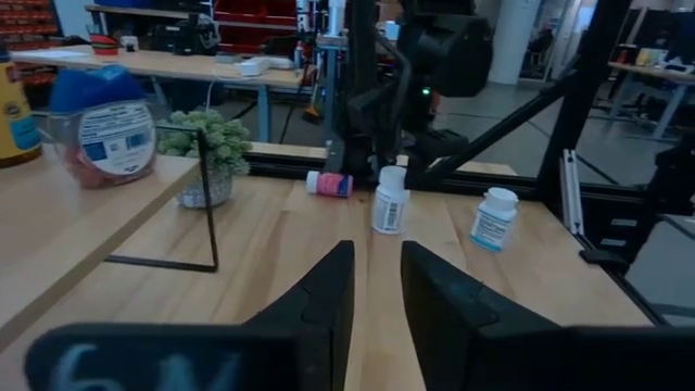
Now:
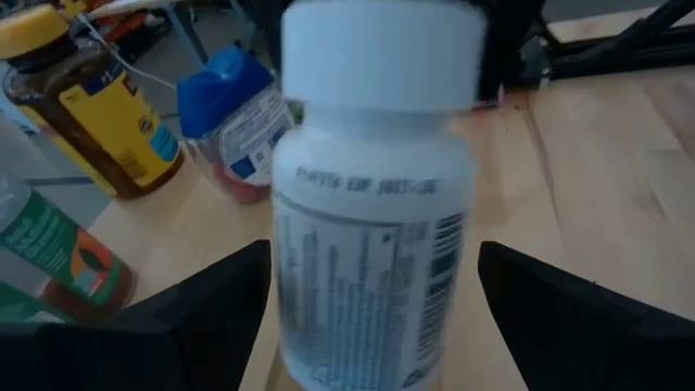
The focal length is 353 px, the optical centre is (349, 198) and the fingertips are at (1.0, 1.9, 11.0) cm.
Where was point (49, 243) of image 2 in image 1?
out of view
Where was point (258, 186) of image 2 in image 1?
[108, 173]
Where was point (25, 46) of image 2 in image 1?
out of view
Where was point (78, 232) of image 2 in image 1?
out of view
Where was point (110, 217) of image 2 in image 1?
out of view
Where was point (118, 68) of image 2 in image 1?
[8, 58]
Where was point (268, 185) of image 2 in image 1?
[120, 176]
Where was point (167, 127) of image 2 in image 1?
[34, 121]
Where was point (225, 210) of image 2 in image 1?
[65, 191]
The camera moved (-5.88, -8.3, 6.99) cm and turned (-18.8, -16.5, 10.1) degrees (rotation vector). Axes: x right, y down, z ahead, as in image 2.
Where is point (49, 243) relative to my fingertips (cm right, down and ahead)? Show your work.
Match in image 1: out of view, so can't triangulate
Depth ≈ 17.2 cm
Right of the camera ≈ -14.9 cm
Down from the camera ≈ 2.2 cm
Offset = (right, down, depth) − fingertips = (-14.9, 2.2, 17.2) − (1.0, 1.9, 11.0) = (-15.9, 0.3, 6.2) cm
Between the fingers? no
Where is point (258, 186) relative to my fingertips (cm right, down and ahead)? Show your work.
Match in image 1: (108, 173)
Lens distortion: small
Corrected for the turn = (108, 173) rotated by (18.8, 16.5, -10.1) degrees = (217, 94)
Parallax in y = 94 − 186 = -92 px
Pixels from centre = 94 − 198 = -104 px
Depth = (focal length × move down − pixels from centre × move ahead) ÷ parallax = (353 × (-8.3) − (-104) × 6.99) ÷ (-92) = (-2929.9 − (-726.96)) ÷ (-92) = -2202.94 ÷ (-92) = 23.9 cm
Right of the camera = (x − centre x) × depth ÷ focal length = (258 − 349) × 23.9 ÷ 353 = -6.2 cm
Down from the camera = (y − centre y) × depth ÷ focal length = (186 − 198) × 23.9 ÷ 353 = -0.8 cm
Offset = (right, down, depth) − fingertips = (-6.2, -0.8, 23.9) − (1.0, 1.9, 11.0) = (-7.2, -2.7, 12.9) cm
Between the fingers? no
